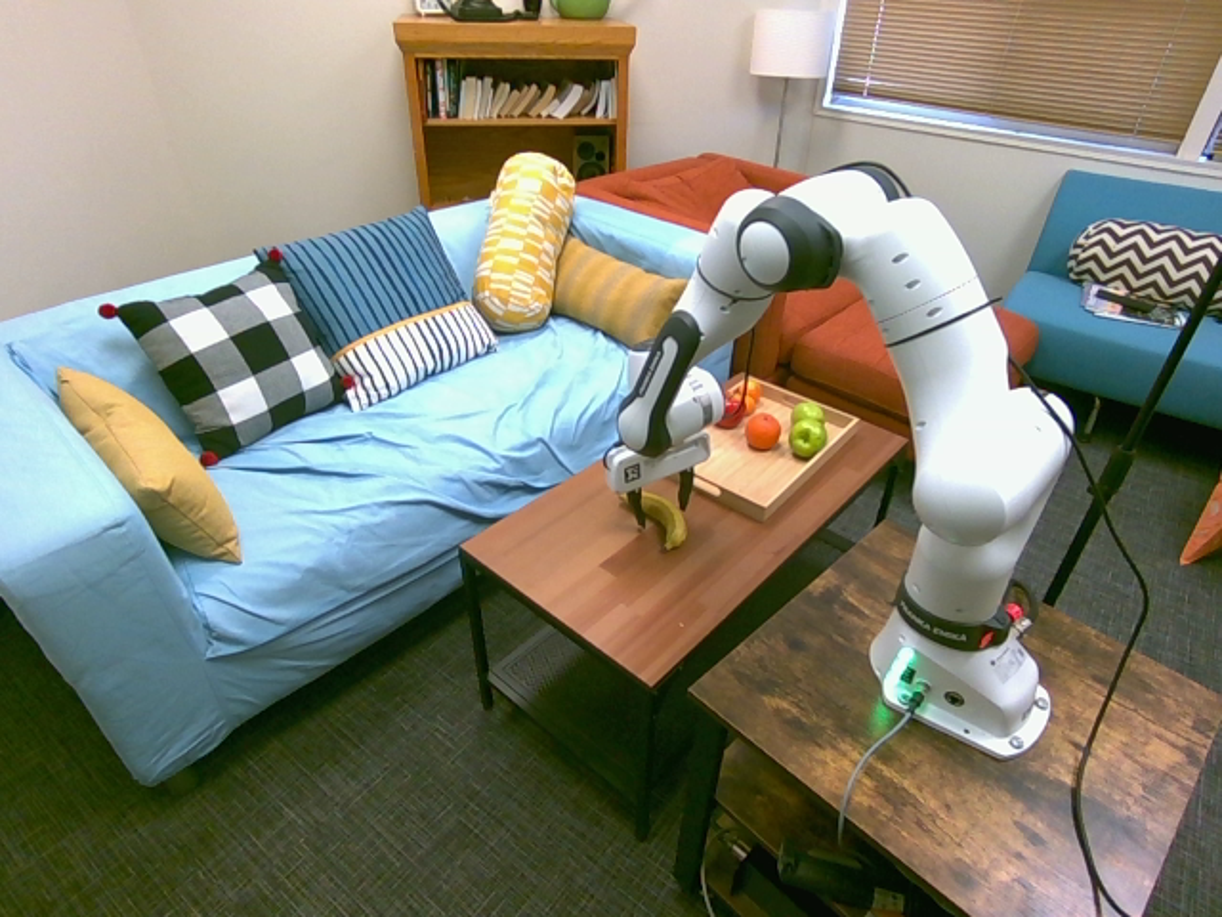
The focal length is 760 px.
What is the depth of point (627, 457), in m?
1.281
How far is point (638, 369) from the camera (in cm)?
120.7
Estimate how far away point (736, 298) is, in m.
0.978
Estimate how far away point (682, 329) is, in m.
1.011
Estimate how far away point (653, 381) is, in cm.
107.6
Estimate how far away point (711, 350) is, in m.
1.030
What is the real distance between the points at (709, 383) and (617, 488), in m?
0.253
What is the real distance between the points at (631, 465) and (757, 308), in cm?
39.7
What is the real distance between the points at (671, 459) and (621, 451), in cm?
9.8
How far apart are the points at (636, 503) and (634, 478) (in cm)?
5.8
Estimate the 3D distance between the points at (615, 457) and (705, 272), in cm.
39.4
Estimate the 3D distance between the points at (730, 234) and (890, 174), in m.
0.193
